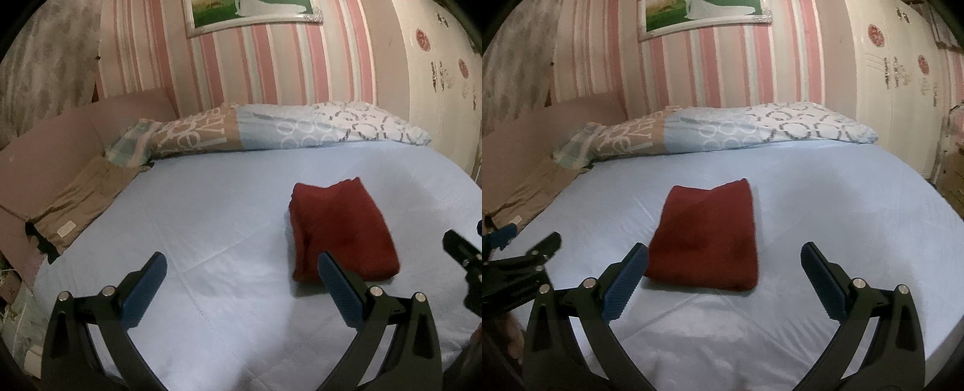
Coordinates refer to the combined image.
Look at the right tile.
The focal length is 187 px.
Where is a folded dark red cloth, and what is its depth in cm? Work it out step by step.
Position in the image: (709, 238)
Opposite edges: (650, 241), (756, 234)
Size in pixels = √((756 − 650)² + (241 − 234)²) = 106 px
True size ≈ 19.9 cm
Distance from the camera = focal length × true size / size in pixels = 187 × 19.9 / 106 = 35.1 cm
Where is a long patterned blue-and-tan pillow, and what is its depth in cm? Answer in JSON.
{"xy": [711, 133], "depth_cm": 89.2}
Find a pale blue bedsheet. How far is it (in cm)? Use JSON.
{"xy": [843, 210], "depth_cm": 42.8}
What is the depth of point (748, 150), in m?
0.873
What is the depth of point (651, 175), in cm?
73.4
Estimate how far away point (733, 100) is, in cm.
166.9
